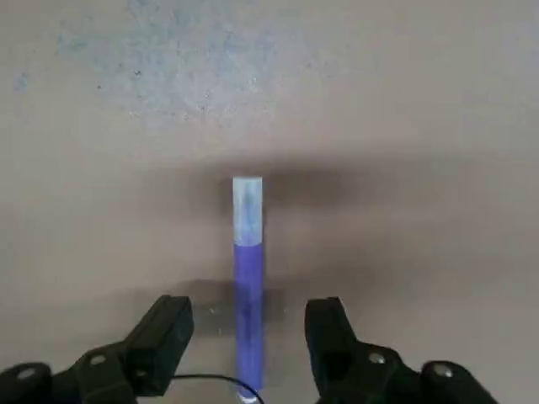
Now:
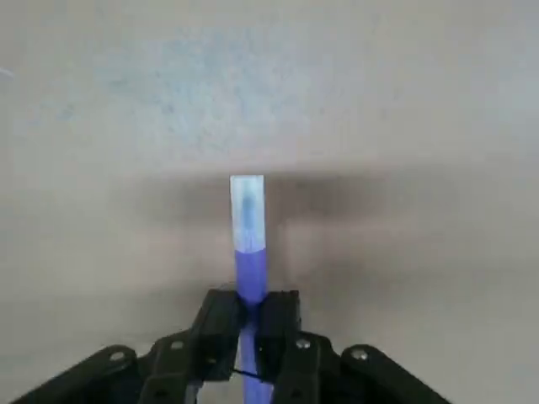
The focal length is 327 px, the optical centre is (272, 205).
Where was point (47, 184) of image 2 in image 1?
[12, 169]
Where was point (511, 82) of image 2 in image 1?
[518, 26]
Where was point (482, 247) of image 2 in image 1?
[491, 213]
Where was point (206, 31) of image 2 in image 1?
out of view
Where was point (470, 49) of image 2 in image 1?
out of view
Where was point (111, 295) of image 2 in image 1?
[92, 286]
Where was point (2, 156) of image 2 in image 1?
out of view
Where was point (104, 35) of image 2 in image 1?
out of view
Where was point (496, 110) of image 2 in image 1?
[501, 60]
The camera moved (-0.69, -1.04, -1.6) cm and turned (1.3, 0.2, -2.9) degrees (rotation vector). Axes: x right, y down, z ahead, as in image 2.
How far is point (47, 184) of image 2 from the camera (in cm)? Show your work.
Match in image 1: (12, 169)
Lens distortion: small
Without the rotation = (12, 169) rotated by (-1.3, -0.2, 2.9) degrees = (13, 163)
Parallax in x = 13 − 47 = -34 px
Pixels from centre = 13 − 272 = -259 px
Depth = (focal length × move right − pixels from centre × move ahead) / parallax = (327 × (-0.69) − (-259) × (-1.6)) / (-34) = (-225.63 − 414.4) / (-34) = -640.03 / (-34) = 18.8 cm
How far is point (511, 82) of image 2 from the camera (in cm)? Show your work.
Match in image 1: (518, 26)
Lens distortion: small
Without the rotation = (518, 26) rotated by (-1.3, -0.2, 2.9) degrees = (522, 48)
Parallax in y = 48 − 82 = -34 px
Pixels from centre = 48 − 205 = -157 px
Depth = (focal length × move down − pixels from centre × move ahead) / parallax = (327 × (-1.04) − (-157) × (-1.6)) / (-34) = (-340.08 − 251.2) / (-34) = -591.28 / (-34) = 17.4 cm
